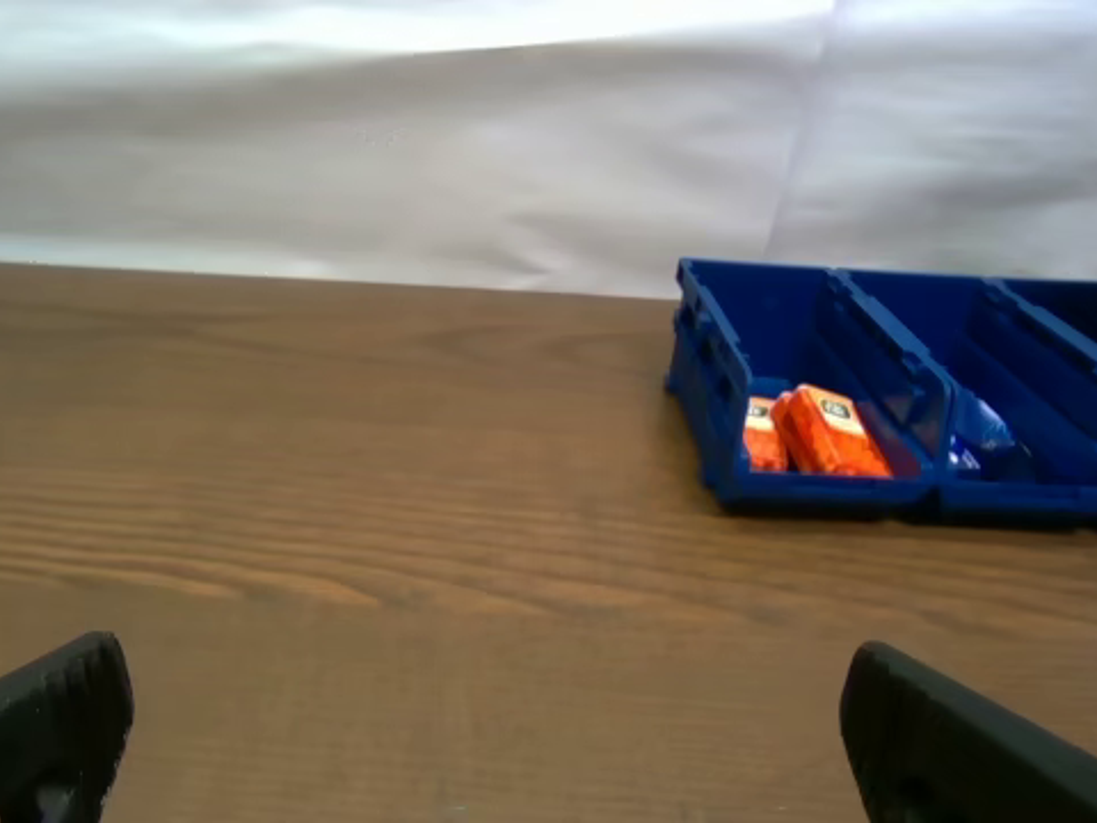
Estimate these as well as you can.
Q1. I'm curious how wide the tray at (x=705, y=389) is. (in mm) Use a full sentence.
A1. The real width of the tray at (x=705, y=389) is roughly 155 millimeters.

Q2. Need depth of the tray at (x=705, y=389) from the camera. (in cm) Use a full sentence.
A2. Looking through the camera, the tray at (x=705, y=389) is about 40.7 centimeters away.

